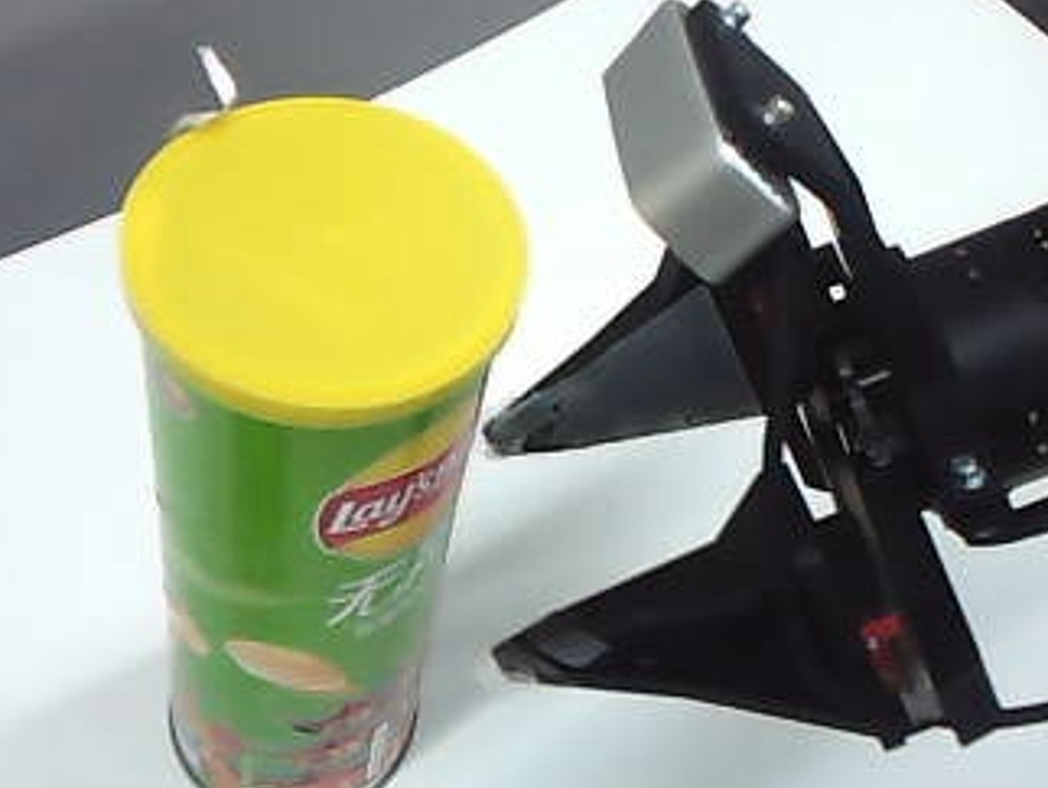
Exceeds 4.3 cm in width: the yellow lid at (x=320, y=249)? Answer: yes
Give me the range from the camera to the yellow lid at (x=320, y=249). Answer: It's about 25.5 cm away.
